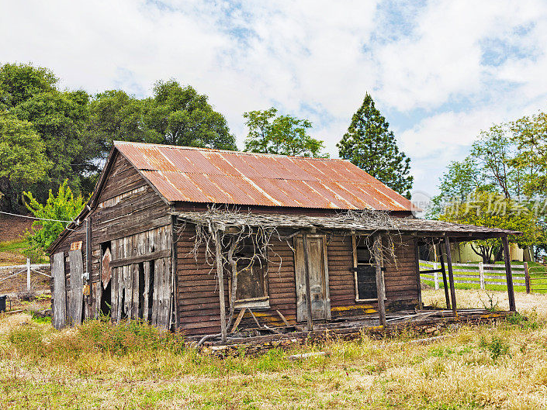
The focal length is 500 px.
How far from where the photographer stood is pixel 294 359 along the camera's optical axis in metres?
10.5

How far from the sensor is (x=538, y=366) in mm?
8294

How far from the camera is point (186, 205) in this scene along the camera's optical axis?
13.2 m

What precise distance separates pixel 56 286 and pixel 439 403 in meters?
16.2

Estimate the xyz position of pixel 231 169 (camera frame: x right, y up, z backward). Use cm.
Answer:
(-141, 120, -1686)

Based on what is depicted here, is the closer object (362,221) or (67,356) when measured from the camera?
(67,356)

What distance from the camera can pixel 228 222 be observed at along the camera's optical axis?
10904 mm

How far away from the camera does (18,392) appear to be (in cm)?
867

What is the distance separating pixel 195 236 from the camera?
1289cm

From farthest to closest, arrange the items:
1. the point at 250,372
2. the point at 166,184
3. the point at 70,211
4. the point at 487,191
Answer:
the point at 487,191
the point at 70,211
the point at 166,184
the point at 250,372

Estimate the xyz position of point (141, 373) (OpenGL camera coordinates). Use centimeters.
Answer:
(-256, -328, -972)

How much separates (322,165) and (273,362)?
11.6 metres

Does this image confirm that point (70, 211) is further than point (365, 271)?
Yes

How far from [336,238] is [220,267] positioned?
527cm

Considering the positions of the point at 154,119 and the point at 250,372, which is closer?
the point at 250,372

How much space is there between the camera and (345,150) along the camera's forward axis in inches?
1573

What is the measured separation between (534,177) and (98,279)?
27.4 meters

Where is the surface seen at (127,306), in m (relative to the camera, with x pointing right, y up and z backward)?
(-4.20, -2.93, -14.44)

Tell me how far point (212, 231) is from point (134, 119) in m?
38.2

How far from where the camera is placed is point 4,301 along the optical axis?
21991mm

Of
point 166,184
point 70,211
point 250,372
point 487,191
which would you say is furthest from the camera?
point 487,191

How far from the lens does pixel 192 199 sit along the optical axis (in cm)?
1310

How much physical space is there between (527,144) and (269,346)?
2869 cm
